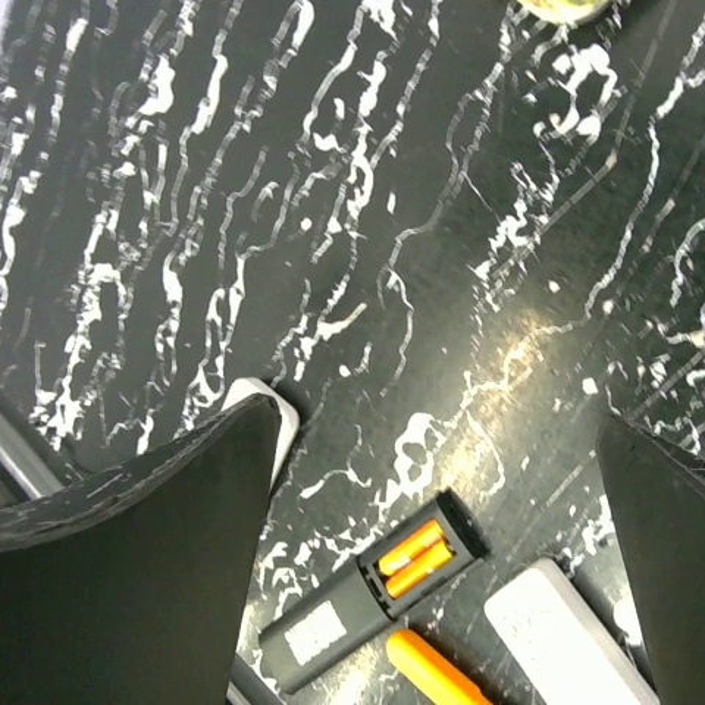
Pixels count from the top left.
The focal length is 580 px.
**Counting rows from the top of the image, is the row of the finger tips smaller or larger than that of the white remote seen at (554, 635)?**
smaller

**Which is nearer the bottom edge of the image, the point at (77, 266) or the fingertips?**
the fingertips

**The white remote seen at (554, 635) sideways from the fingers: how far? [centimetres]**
5.0 to the right

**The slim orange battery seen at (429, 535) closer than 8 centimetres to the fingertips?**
no

